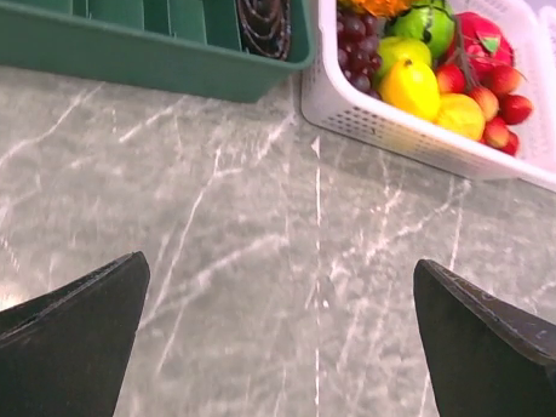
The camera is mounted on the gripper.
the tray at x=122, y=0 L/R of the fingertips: Left.
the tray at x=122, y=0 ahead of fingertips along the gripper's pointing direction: 12.9 in.
